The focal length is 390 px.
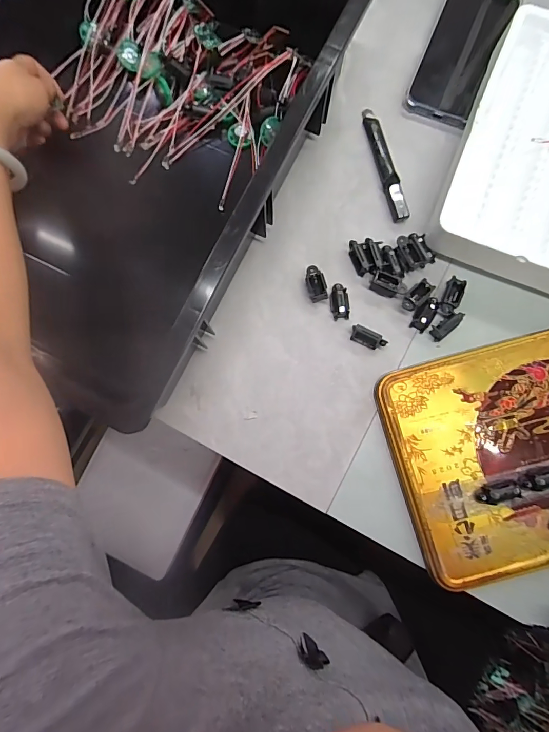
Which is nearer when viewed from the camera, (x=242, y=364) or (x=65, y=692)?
(x=65, y=692)

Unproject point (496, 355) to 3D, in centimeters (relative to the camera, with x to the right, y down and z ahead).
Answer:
(20.7, -1.0, 36.1)

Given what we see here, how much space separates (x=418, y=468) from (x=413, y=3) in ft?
1.68

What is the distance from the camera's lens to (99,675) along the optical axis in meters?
0.16

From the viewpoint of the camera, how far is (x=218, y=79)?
1.333ft

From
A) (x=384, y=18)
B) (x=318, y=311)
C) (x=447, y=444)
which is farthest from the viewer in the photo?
(x=384, y=18)

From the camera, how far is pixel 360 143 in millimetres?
415

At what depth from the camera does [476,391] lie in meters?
0.35

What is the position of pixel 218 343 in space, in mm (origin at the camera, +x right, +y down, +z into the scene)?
(-55, -23, 382)

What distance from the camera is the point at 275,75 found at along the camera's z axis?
0.40 meters

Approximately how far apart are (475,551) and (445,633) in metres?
0.51

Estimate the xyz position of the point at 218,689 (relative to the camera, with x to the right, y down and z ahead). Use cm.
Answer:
(-2.8, 16.2, 19.4)

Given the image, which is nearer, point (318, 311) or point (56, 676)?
point (56, 676)

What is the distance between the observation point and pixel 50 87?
0.38 m

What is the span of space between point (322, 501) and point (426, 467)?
9.9cm

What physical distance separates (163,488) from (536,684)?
0.74 m

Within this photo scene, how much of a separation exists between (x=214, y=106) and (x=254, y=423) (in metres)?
0.33

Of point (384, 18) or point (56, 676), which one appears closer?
point (56, 676)

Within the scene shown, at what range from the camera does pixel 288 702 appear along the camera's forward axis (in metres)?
0.21

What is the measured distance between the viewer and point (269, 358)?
38.2 cm

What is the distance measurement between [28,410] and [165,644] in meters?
0.16

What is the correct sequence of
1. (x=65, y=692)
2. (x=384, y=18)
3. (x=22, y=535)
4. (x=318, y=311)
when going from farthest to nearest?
(x=384, y=18) → (x=318, y=311) → (x=22, y=535) → (x=65, y=692)

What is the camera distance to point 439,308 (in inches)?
14.85
